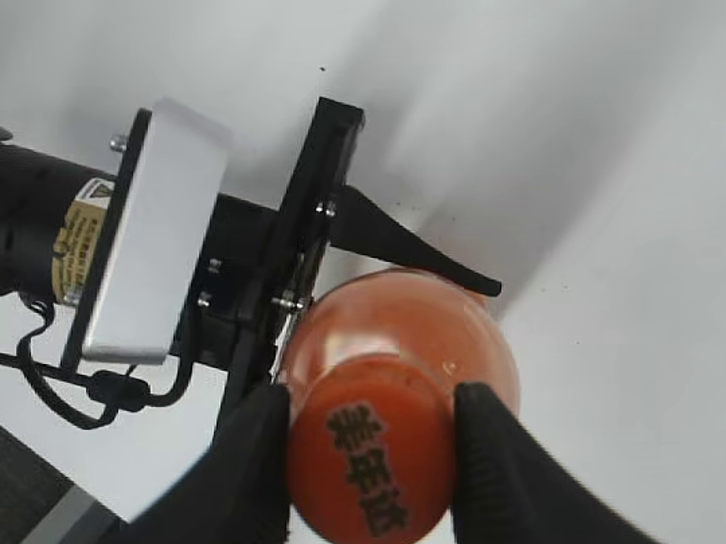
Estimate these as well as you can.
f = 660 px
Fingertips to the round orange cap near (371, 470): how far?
16 millimeters

